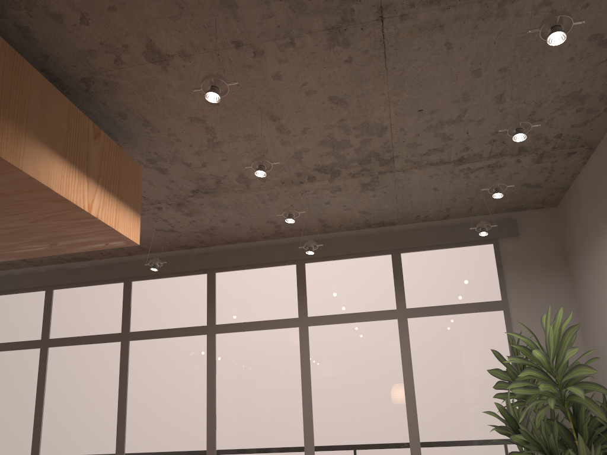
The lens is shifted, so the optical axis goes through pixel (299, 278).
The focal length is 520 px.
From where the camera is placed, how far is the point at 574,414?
12.4 feet

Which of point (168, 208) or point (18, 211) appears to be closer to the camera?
point (18, 211)

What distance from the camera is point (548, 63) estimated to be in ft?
10.1

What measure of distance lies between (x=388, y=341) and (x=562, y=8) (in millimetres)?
3304

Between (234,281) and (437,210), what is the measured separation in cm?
228

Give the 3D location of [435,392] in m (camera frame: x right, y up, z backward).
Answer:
(1.30, -1.10, -5.03)

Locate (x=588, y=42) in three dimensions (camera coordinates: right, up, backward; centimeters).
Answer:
(162, 132, -293)

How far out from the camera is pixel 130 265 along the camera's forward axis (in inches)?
238

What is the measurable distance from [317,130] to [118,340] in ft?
11.6

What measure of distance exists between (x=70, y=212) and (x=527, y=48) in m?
2.74

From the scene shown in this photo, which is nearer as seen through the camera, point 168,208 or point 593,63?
point 593,63

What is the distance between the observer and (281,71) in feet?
10.0

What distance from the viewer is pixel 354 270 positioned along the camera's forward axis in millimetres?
5516

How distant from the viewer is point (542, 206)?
17.1 feet

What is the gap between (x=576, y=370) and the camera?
10.7 feet

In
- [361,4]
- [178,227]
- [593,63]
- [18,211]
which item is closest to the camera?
[361,4]

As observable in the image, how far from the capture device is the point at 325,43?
112 inches

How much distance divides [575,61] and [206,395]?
4.35 metres

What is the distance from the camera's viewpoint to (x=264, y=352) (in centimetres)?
549

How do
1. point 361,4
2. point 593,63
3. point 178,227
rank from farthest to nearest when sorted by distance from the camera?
1. point 178,227
2. point 593,63
3. point 361,4

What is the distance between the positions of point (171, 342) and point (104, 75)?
3.31m

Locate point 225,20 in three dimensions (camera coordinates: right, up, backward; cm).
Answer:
(-37, 131, -265)
